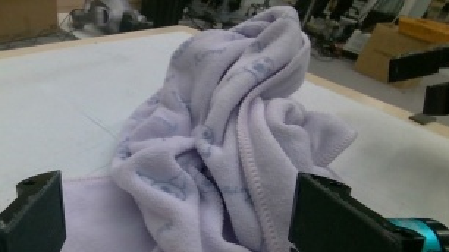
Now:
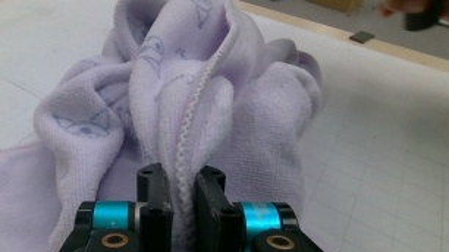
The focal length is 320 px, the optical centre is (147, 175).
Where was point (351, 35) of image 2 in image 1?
[411, 116]
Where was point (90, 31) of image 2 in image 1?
[160, 81]
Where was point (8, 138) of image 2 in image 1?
[83, 167]
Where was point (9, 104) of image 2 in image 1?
[86, 137]
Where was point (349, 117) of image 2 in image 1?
[409, 197]
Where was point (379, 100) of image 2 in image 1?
[441, 183]
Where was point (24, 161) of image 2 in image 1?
[95, 190]
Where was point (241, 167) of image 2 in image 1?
hidden
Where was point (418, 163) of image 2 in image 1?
out of view
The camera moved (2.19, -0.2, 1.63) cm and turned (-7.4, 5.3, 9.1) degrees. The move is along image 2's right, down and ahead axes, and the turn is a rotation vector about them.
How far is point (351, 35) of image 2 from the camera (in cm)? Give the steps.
In image 1: (411, 116)
Lens distortion: small
With the camera's turn undone = (411, 116) rotated by (7.4, -5.3, -9.1) degrees = (359, 39)
Parallax in x = 359 − 351 = 8 px, too small to triangulate
Depth ≈ 44.5 cm
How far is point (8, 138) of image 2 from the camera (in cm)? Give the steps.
In image 1: (83, 167)
Lens distortion: small
With the camera's turn undone = (83, 167) rotated by (7.4, -5.3, -9.1) degrees = (47, 138)
Parallax in x = 47 − 8 = 39 px
Pixels from centre = 47 − 147 = -100 px
Depth = (focal length × move right − pixels from centre × move ahead) ÷ parallax = (320 × 2.19 − (-100) × 1.63) ÷ 39 = (700.8 − (-163)) ÷ 39 = 863.8 ÷ 39 = 22.1 cm
